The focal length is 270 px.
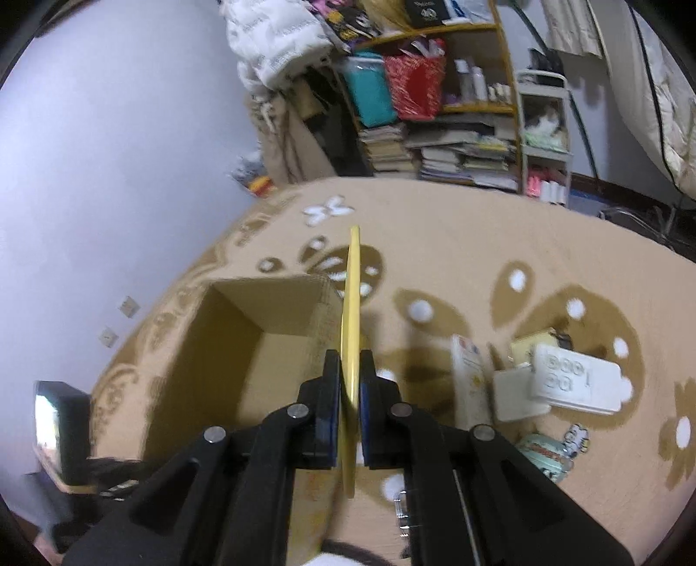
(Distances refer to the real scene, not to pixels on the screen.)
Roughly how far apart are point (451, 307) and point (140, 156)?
1367 mm

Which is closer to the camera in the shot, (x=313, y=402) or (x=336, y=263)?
(x=313, y=402)

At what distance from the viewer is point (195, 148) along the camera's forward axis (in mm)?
1037

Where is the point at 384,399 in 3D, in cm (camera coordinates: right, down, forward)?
(1.3, 3.7, 8.4)

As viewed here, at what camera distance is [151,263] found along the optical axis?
1.05 m

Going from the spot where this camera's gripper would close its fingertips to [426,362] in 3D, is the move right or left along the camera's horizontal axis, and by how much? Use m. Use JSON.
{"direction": "right", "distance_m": 0.076}

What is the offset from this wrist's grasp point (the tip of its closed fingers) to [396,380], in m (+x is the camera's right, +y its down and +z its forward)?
(0.047, 0.052, 0.116)

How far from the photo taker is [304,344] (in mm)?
301

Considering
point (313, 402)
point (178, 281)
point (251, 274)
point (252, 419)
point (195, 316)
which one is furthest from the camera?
point (178, 281)

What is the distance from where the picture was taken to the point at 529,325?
0.22 m

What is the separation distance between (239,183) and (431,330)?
126.0cm

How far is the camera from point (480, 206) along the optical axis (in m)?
0.36

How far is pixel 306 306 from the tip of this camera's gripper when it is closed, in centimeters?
12.4

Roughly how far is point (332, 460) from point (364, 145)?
4.007ft

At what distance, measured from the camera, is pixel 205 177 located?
1127mm

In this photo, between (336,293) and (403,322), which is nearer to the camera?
(336,293)

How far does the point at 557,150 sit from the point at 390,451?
1009 millimetres

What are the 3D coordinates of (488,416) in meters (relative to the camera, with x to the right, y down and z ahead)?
(0.120, 0.107, 0.185)

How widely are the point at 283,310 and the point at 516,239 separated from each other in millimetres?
298

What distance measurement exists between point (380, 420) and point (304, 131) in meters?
1.24

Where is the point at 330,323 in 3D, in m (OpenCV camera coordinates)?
(-0.012, 0.025, 0.194)

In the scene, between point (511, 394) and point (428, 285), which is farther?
point (428, 285)

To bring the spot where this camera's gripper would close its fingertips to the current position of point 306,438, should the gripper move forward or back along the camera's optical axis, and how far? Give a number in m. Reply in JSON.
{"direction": "back", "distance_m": 0.060}

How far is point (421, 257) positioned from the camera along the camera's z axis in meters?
0.33

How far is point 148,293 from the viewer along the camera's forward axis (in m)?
1.07

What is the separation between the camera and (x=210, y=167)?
3.700 ft

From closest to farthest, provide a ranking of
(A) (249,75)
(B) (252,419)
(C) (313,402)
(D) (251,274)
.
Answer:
(C) (313,402), (B) (252,419), (D) (251,274), (A) (249,75)
